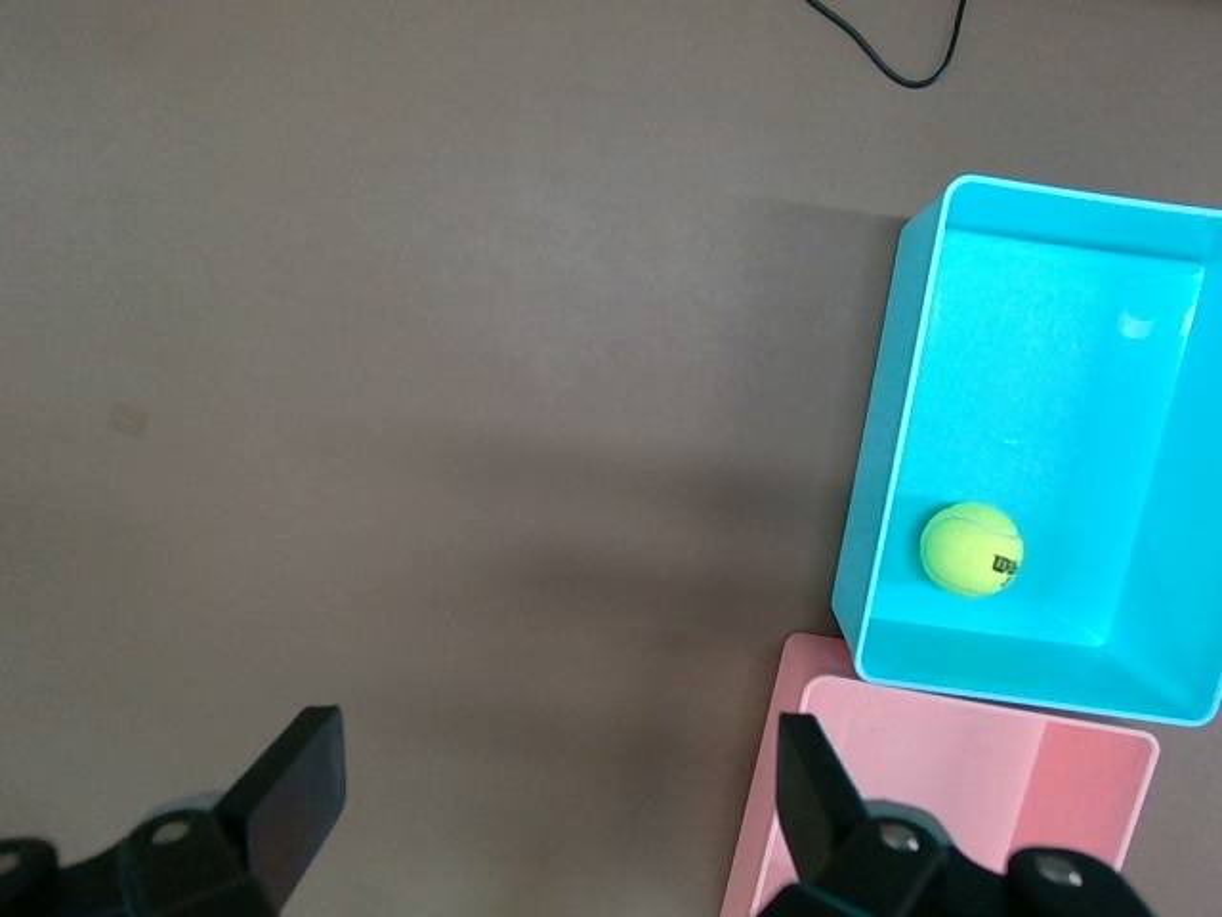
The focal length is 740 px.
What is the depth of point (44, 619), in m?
0.594
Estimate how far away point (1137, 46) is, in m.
0.508
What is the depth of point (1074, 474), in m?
0.555
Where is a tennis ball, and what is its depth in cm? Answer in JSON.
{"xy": [969, 543], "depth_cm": 50.9}
